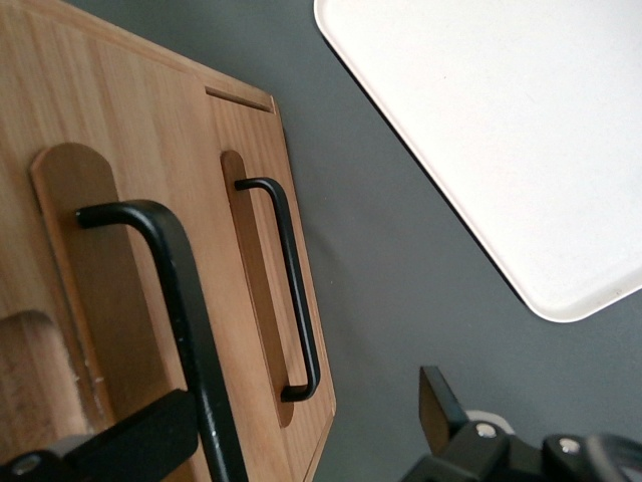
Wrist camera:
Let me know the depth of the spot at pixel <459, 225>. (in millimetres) It's about 368 mm away.
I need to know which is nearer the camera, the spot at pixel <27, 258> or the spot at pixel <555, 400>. It looks like the spot at pixel <27, 258> is nearer.
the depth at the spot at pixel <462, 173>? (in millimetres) The camera is 357 mm from the spot at pixel <462, 173>.
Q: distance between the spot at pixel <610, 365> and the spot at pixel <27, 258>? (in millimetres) ~449 mm
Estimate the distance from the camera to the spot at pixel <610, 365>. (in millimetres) Roughly 361 mm from the viewpoint.
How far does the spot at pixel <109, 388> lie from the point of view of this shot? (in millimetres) Looks like 137 mm.
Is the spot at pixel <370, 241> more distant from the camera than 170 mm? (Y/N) Y
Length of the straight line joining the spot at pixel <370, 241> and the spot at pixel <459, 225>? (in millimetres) Roughly 87 mm.
